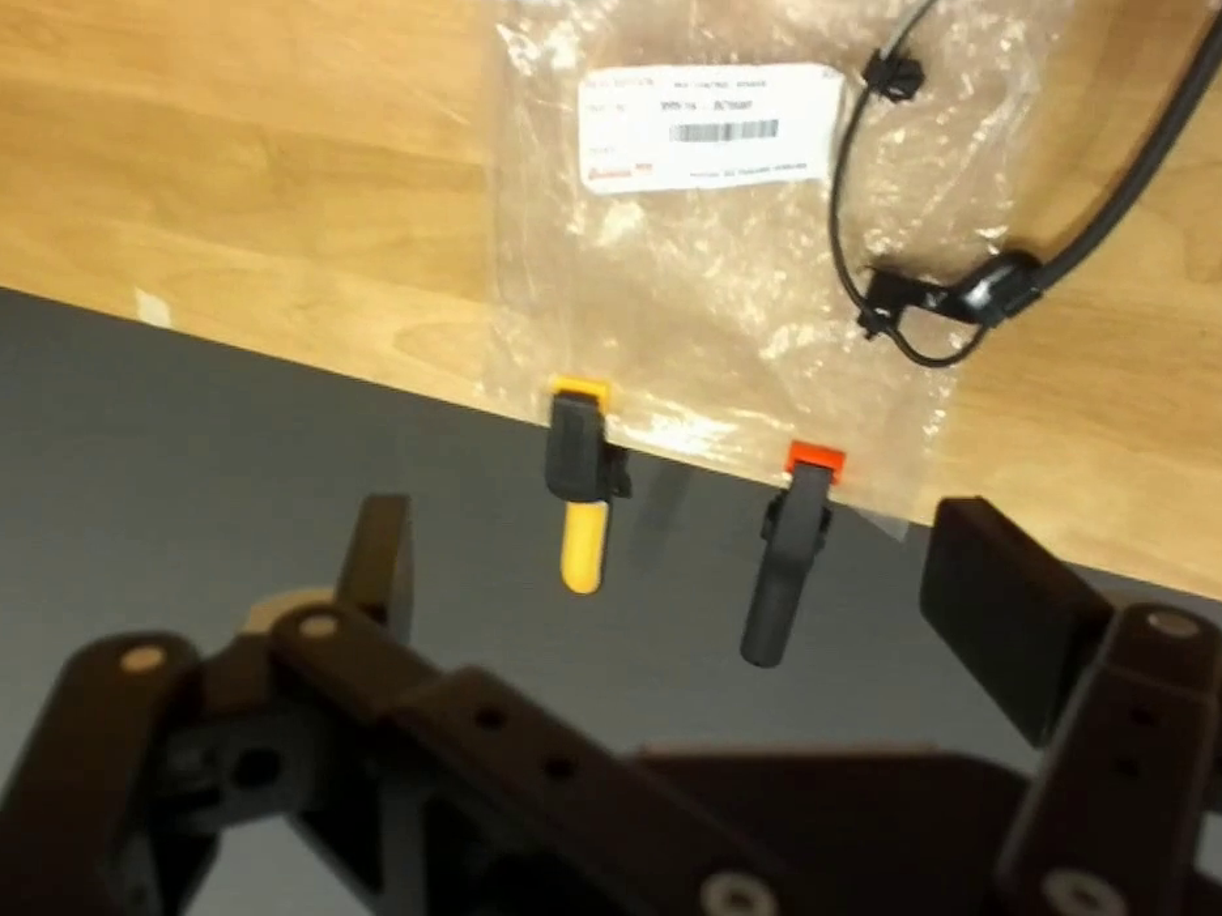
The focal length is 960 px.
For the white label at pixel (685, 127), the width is 0.050 m.
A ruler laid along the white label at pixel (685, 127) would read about 0.110 m.
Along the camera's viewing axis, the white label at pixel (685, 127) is 0.415 m out.
